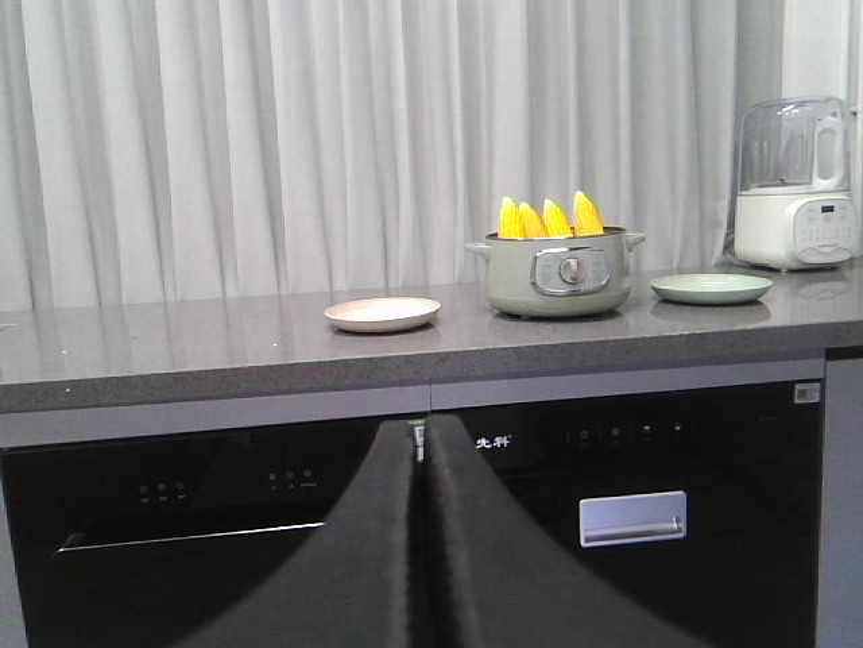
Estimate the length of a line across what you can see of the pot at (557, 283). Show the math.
Physical size ≈ 12.4 cm
Edge pixels: (555, 237), (559, 316)
Size in the image = sqrt((559 - 555)^2 + (316 - 237)^2) = 79 px
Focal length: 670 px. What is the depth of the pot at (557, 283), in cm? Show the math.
Distance = focal length * physical size / size in the image = 670 * 12.4 / 79 = 105.2 cm
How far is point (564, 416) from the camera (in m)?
0.967
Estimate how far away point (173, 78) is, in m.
1.445
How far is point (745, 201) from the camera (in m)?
1.483
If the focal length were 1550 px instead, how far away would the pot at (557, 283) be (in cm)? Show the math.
Distance = focal length * physical size / size in the image = 1550 * 12.4 / 79 = 243.3 cm
